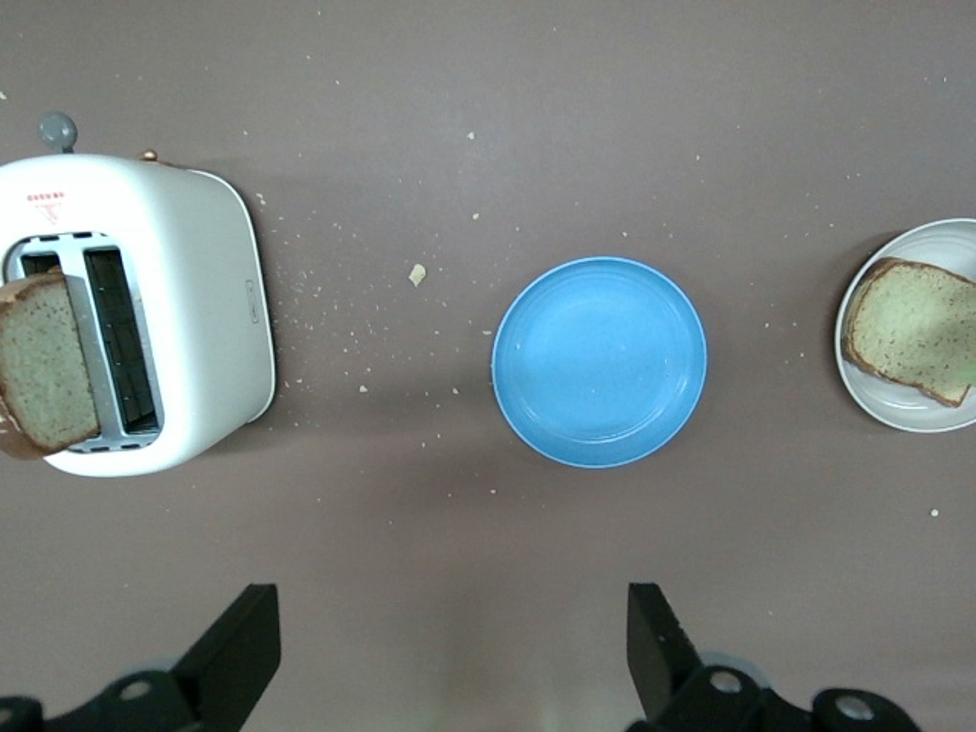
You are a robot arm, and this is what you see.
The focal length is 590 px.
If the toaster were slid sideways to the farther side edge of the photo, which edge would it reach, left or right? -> Right.
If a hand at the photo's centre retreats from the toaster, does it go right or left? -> Right.
